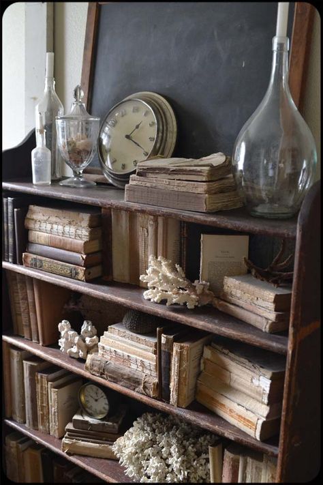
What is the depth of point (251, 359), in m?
1.486
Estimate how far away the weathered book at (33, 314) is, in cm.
198.2
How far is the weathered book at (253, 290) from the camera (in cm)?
137.8
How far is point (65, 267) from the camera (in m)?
1.807
